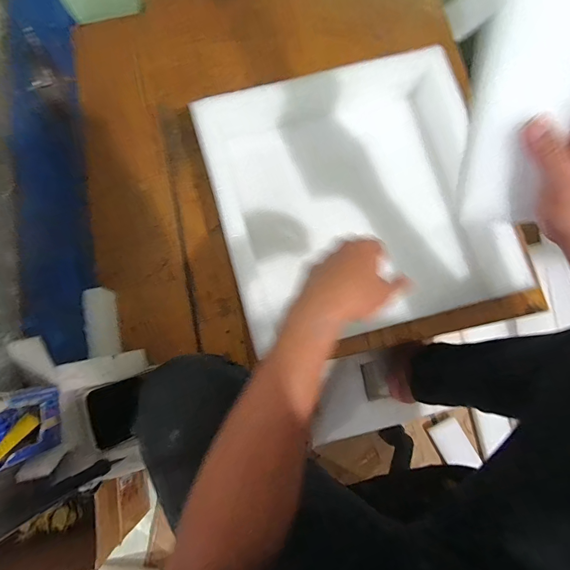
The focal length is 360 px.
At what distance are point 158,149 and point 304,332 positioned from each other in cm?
52.9

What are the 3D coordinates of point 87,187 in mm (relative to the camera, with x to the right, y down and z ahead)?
(-353, -175, 642)

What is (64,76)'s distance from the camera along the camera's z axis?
2.080 feet

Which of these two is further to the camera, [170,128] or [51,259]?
[170,128]

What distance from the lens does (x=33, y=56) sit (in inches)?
21.86

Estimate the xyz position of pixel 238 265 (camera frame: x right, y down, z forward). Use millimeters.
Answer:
(-69, -29, 534)

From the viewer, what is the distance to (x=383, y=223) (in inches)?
25.35

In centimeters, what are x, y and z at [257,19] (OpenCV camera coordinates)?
(-5.4, -52.1, 70.4)

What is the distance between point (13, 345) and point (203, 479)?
0.275 m

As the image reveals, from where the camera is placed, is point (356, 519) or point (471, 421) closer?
point (356, 519)

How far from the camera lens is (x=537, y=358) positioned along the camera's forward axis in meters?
0.543

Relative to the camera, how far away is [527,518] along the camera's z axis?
0.418 meters

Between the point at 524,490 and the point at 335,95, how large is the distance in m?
0.635

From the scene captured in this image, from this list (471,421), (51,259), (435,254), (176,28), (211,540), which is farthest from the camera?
(471,421)

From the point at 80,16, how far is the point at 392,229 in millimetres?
754

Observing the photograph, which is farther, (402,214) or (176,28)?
(176,28)

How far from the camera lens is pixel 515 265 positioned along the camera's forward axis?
1.735ft

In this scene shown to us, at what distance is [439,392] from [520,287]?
0.268 metres

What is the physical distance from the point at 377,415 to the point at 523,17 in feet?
2.593

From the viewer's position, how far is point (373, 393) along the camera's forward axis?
0.823m

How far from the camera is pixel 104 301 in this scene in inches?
22.85

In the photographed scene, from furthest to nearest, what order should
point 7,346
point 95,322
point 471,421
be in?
point 471,421 → point 95,322 → point 7,346

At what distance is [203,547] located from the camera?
271mm
